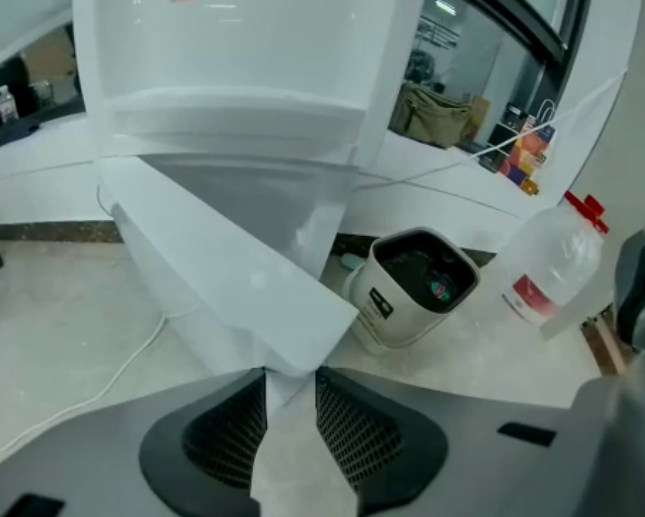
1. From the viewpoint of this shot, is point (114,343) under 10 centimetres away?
No
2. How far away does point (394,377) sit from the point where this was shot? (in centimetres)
Looks like 47.4 centimetres.
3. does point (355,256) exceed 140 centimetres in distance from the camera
No
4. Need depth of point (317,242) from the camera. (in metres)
Looks like 0.355 metres.
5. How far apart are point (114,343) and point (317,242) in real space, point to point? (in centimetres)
About 50.9 centimetres.
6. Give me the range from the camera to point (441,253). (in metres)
0.536 metres, roughly.
